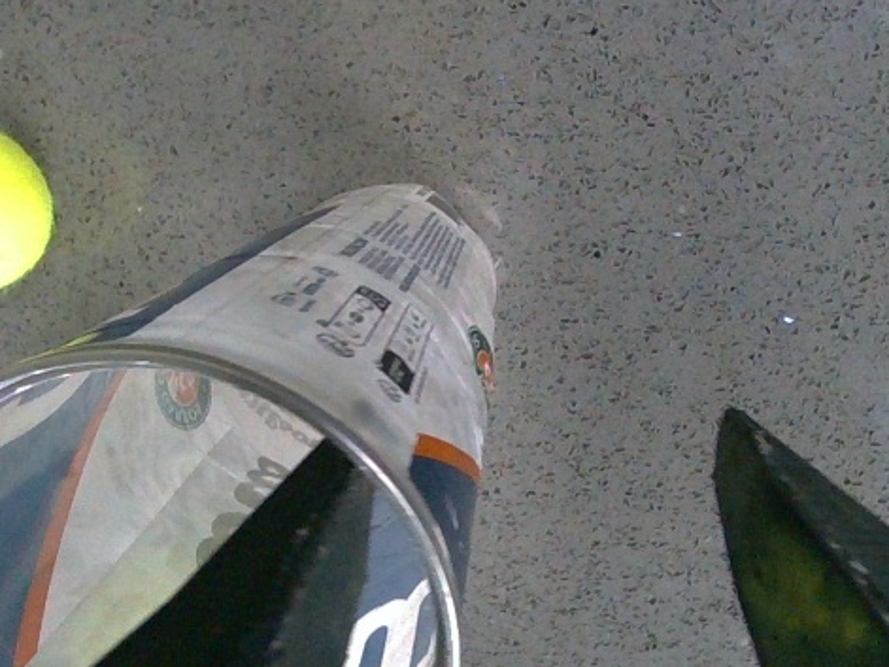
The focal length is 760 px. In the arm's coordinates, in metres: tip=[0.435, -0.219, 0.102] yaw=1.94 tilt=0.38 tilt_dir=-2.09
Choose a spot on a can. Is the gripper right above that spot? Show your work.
Can: pixel (336, 325)
Spot straight below the gripper: (609, 231)
Gap right in the image ≈ -0.029 m
Gap up in the image ≈ 0.012 m, ignoring height (the point only appears below the landing spot because of the viewpoint)
Image right, in the arm's axes = (cos(yaw), sin(yaw)) = (cos(1.94), sin(1.94)) = (-0.361, 0.933)
Image up, in the arm's axes = (-sin(yaw), cos(yaw)) = (-0.933, -0.361)
Move = gap right * image right + gap up * image up = -0.029 * (-0.361, 0.933) + 0.012 * (-0.933, -0.361) = (-0.001, -0.031) m
Goal = tip + move = (0.435, -0.219) + (-0.001, -0.031) = (0.434, -0.250) m
Length of the move = sqrt((-0.001)^2 + (-0.031)^2) = 0.031 m
Lined up (within 0.02 m)? 0.031 >= 0.02, so no
